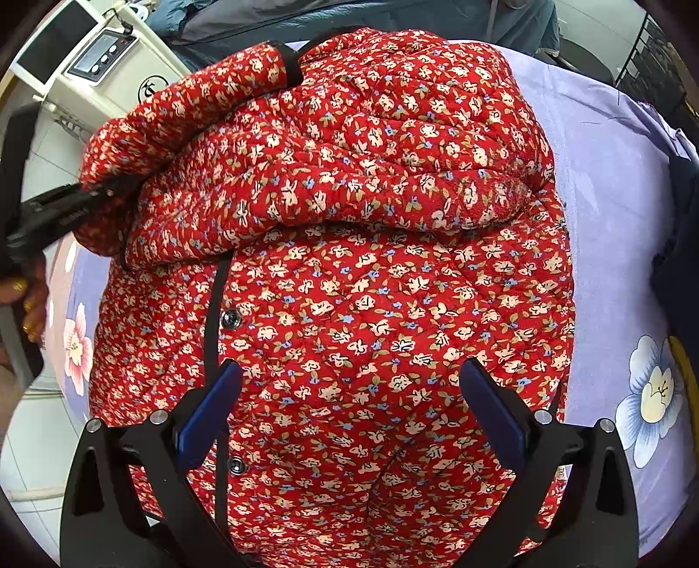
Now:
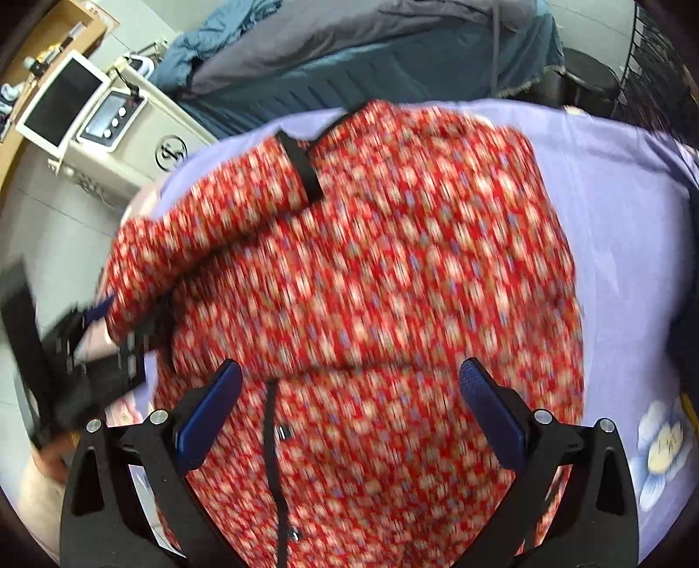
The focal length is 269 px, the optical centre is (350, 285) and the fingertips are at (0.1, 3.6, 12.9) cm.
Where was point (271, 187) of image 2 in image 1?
[252, 62]
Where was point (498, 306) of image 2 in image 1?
[477, 165]
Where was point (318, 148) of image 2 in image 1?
[305, 57]
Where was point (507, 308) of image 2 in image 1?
[487, 167]
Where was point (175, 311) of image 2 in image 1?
[140, 202]
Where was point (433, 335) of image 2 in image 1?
[407, 191]
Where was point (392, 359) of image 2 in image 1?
[360, 218]
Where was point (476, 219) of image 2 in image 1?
[453, 95]
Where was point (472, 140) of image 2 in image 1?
[452, 46]
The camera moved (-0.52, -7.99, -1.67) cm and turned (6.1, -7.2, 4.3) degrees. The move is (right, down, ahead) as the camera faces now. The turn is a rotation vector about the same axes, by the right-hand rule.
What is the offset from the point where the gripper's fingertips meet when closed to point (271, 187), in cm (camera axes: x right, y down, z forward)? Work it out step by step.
Match in image 1: (252, 62)
Lens distortion: too large to triangulate
Depth by eye ≈ 21.2 cm
Right of the camera ≈ -6.7 cm
Down from the camera ≈ -8.3 cm
Offset = (right, down, depth) - fingertips = (-6.7, -8.3, 21.2) - (0.1, 3.6, 12.9) = (-6.8, -11.9, 8.3) cm
Would the fingertips close on that exact spot? no
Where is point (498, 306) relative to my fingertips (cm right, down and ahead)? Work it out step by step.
Match in image 1: (477, 165)
Lens distortion: too large to triangulate
Depth by eye ≈ 16.2 cm
Right of the camera ≈ 10.1 cm
Down from the camera ≈ 1.4 cm
Offset = (right, down, depth) - fingertips = (10.1, 1.4, 16.2) - (0.1, 3.6, 12.9) = (10.0, -2.2, 3.3) cm
Would the fingertips close on that exact spot? no
